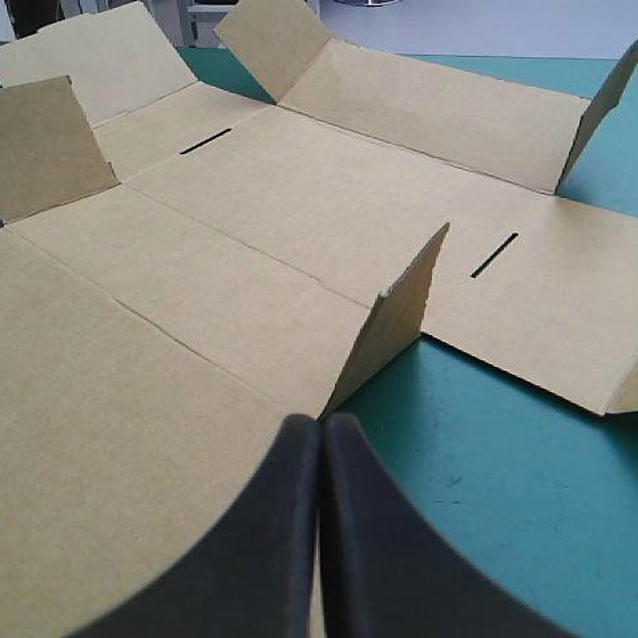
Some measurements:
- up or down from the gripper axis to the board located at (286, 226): down
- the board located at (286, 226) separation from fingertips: 35.4 cm
